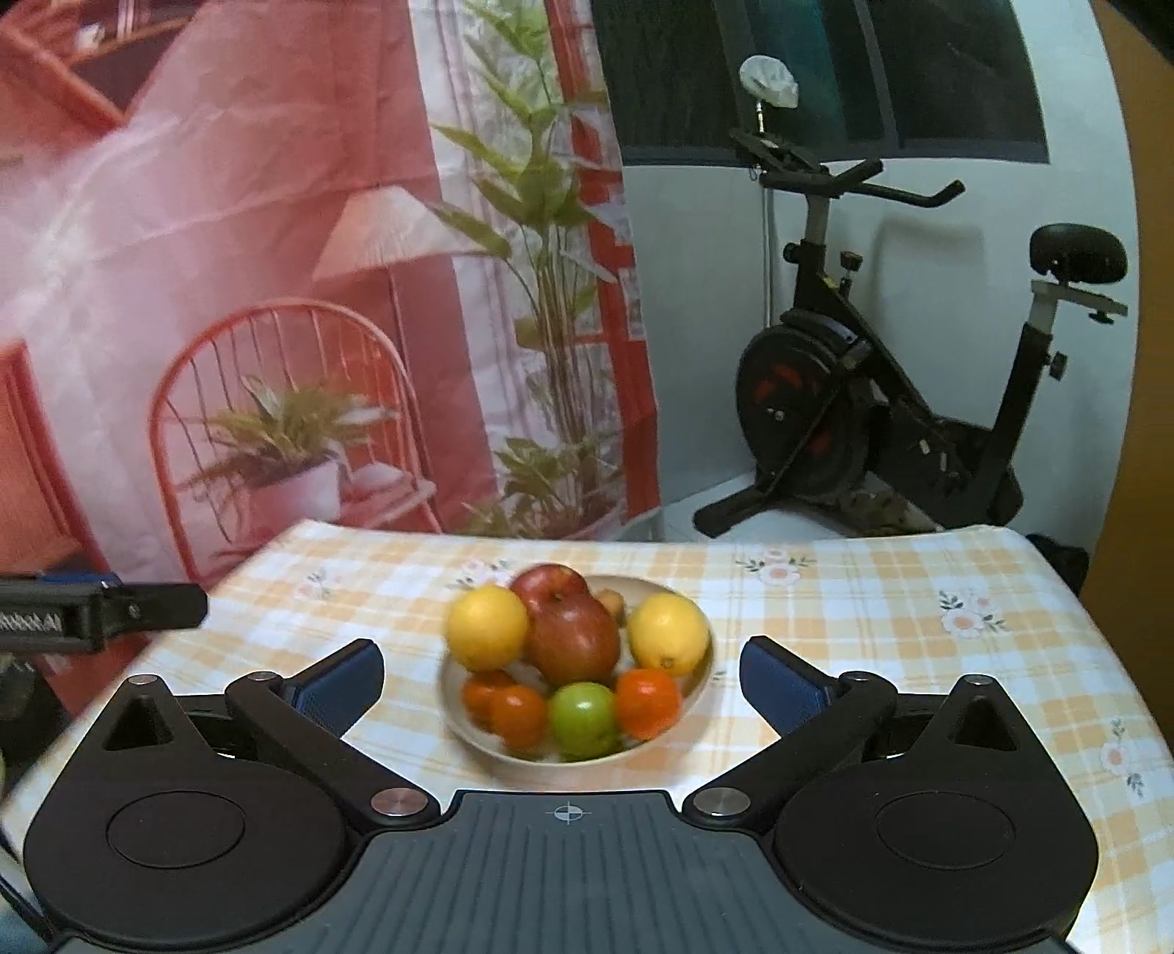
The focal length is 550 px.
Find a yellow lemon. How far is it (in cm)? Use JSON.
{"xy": [486, 621], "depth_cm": 34.6}
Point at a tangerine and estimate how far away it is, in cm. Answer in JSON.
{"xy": [650, 700], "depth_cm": 31.2}
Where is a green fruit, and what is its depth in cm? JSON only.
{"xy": [580, 710], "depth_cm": 30.5}
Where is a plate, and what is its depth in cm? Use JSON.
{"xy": [544, 759], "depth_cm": 32.1}
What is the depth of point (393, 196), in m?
0.692
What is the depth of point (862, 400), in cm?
111.3
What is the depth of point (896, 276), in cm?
114.7
